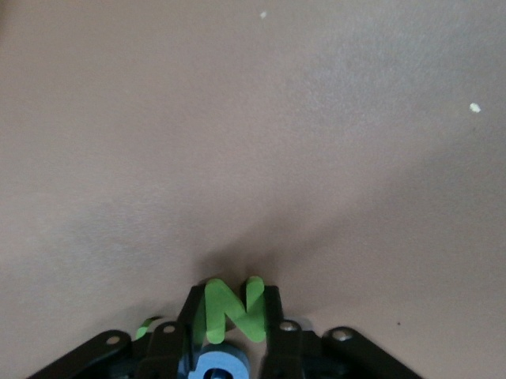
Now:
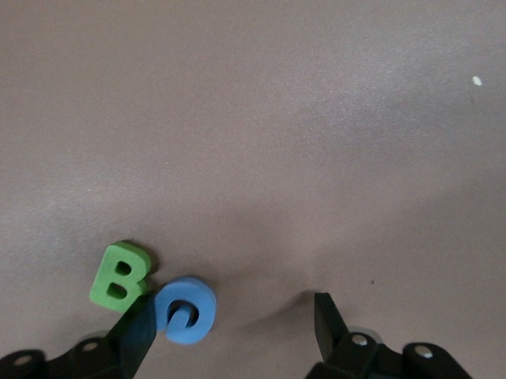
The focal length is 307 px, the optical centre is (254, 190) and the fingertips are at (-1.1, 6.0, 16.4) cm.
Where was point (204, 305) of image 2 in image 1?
[237, 371]
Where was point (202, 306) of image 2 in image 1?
[235, 372]
